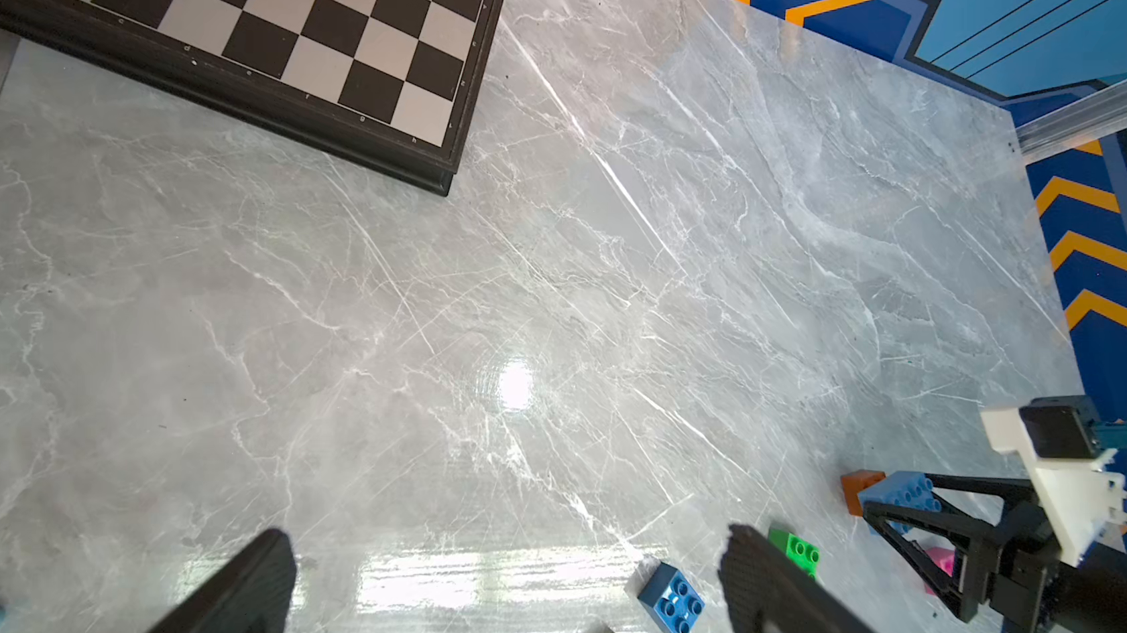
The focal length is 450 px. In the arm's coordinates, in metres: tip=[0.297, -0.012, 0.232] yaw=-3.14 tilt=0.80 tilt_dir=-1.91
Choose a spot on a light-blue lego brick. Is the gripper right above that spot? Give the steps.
Light-blue lego brick: pixel (670, 598)
Where the gripper would land: (402, 470)
Gap right in the image ≈ 0.188 m
Gap up in the image ≈ -0.082 m
Image right, in the arm's axes = (cos(yaw), sin(yaw)) = (cos(-3.14), sin(-3.14)) = (-1.000, -0.002)
Image up, in the arm's axes = (-sin(yaw), cos(yaw)) = (0.002, -1.000)
Move = gap right × image right + gap up × image up = 0.188 × (-1.000, -0.002) + (-0.082) × (0.002, -1.000) = (-0.188, 0.082) m
Target = tip + move = (0.297, -0.012) + (-0.188, 0.082) = (0.109, 0.070) m
Length of the move = √((-0.188)² + 0.082²) = 0.205 m
Lined up (within 0.02 m)? 0.205 ≥ 0.02, so no
